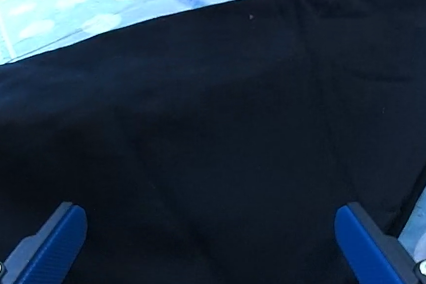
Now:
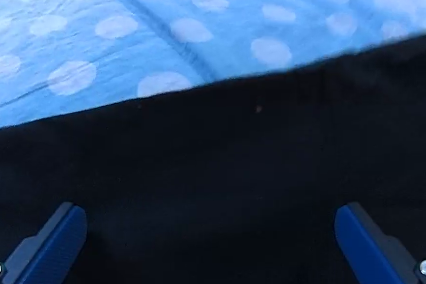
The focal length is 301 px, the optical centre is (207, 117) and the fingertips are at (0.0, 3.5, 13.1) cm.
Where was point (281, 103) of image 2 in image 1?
[264, 20]
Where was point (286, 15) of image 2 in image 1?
out of view
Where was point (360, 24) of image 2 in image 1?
out of view
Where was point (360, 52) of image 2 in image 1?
out of view
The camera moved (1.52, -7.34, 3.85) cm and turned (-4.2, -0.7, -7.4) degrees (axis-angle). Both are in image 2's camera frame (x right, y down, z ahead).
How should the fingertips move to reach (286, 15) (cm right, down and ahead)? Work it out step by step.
In image 1: out of view, so can't triangulate
Depth by eye: about 24.8 cm
Right of the camera: about 6.9 cm
Down from the camera: about -9.0 cm
Offset = (right, down, depth) - fingertips = (6.9, -9.0, 24.8) - (0.0, 3.5, 13.1) = (6.9, -12.5, 11.7) cm
Between the fingers? no
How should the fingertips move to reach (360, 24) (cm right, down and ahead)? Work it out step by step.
In image 1: out of view, so can't triangulate
Depth by eye: about 24.8 cm
Right of the camera: about 14.4 cm
Down from the camera: about -8.8 cm
Offset = (right, down, depth) - fingertips = (14.4, -8.8, 24.8) - (0.0, 3.5, 13.1) = (14.4, -12.3, 11.7) cm
Between the fingers? no
